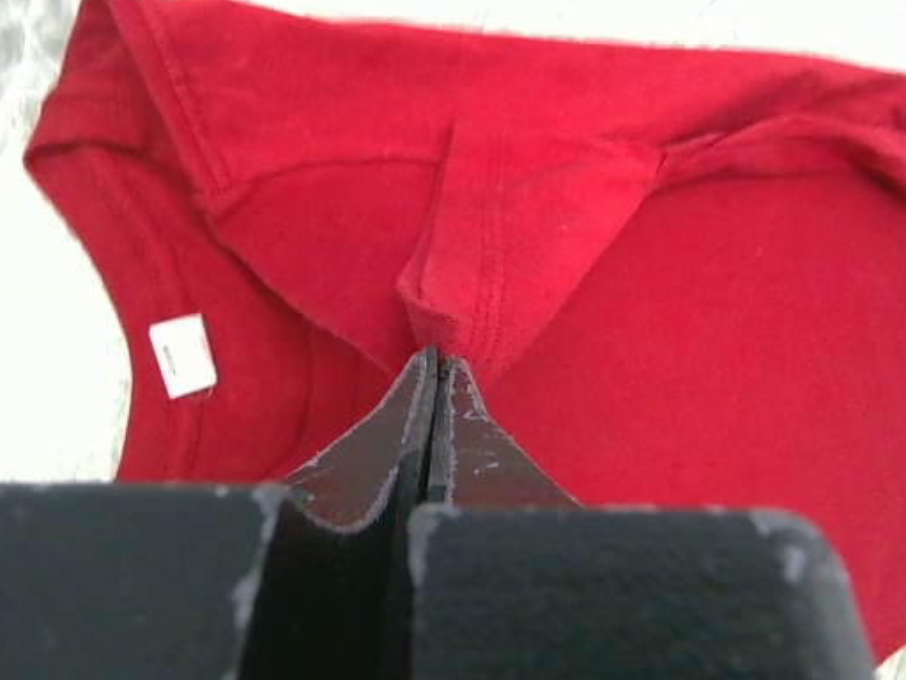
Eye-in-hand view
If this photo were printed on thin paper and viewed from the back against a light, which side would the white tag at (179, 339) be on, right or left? right
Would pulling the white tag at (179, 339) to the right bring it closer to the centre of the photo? yes
